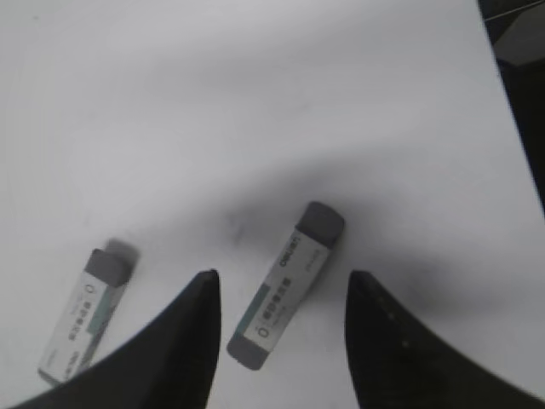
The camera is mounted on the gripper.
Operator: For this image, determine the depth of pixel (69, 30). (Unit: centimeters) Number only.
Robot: 18
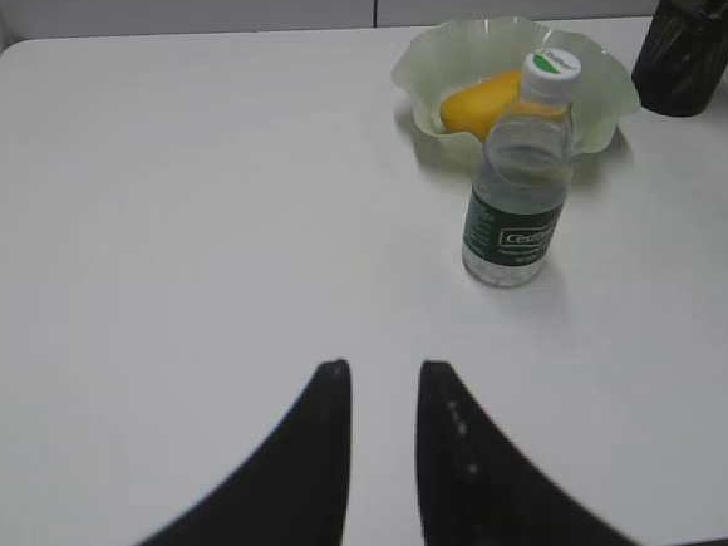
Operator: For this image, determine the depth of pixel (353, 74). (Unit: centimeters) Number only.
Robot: 63
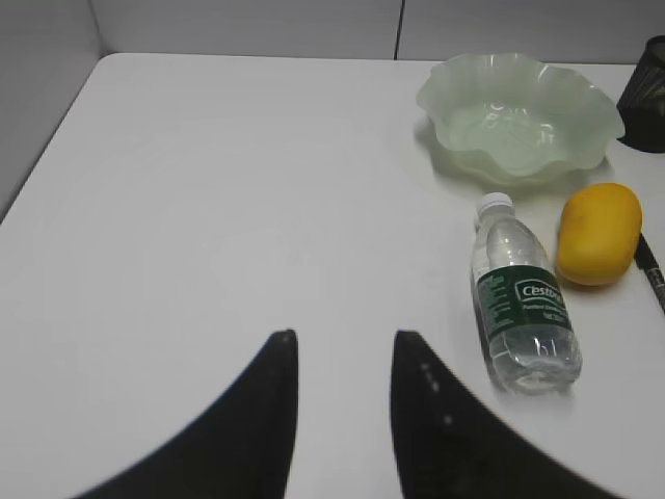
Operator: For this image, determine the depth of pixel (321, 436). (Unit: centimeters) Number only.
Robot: 35
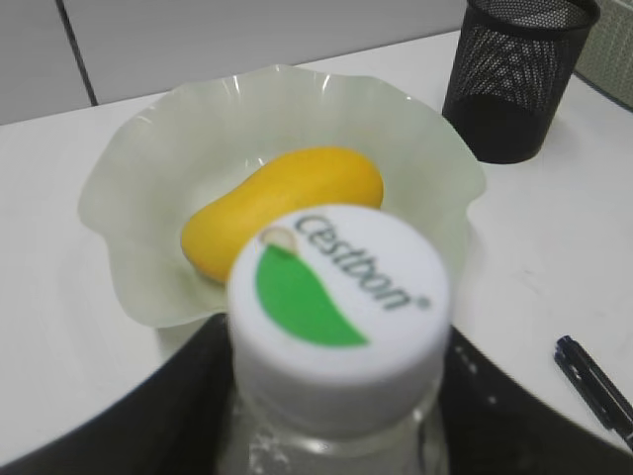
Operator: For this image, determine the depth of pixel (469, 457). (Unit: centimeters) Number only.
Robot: 8
